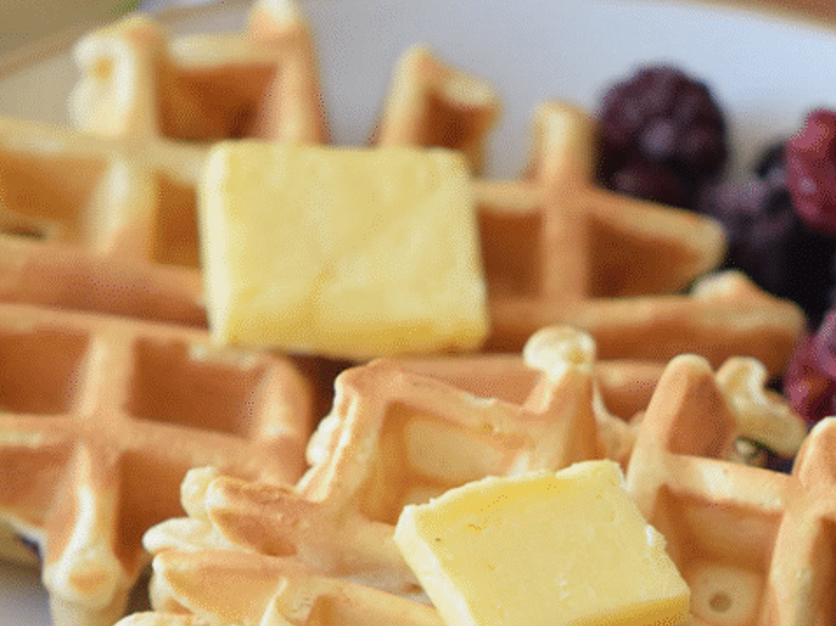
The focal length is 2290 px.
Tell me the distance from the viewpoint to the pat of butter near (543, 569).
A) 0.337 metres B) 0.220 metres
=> B
